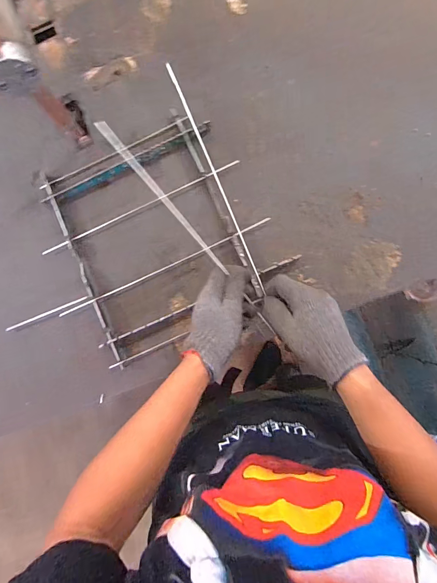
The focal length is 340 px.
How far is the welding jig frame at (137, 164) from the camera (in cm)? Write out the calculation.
Edge pixels: (94, 122), (188, 318)
Actual size ~ 37.2 cm
Size in the image = sqrt((188 - 94)**2 + (318 - 122)**2) = 217 px
Distance from the camera = focal length * actual size / size in the image = 340 * 37.2 / 217 = 58.3 cm
